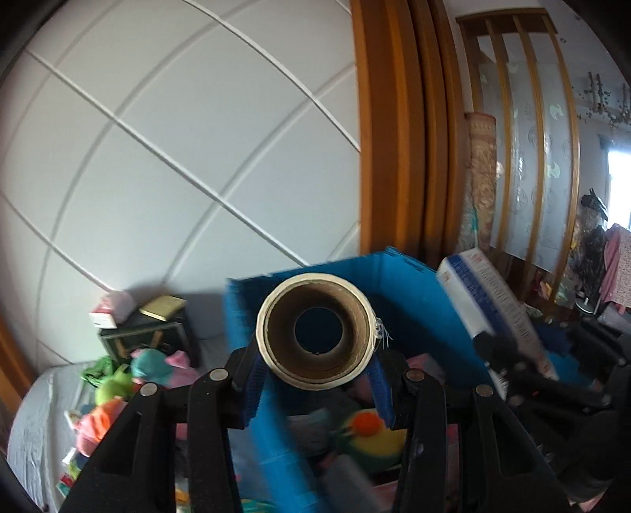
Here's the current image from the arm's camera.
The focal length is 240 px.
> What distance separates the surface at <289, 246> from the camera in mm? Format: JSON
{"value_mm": 764}
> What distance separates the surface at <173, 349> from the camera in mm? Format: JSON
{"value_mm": 542}
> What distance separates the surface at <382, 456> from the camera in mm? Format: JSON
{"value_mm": 252}
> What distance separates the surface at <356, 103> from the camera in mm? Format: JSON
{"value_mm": 676}
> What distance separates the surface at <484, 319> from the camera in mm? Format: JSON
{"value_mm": 128}
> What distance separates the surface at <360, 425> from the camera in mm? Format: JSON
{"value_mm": 293}
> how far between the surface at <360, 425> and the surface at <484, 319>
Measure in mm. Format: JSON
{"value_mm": 260}
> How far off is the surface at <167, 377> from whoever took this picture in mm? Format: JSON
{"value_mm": 455}
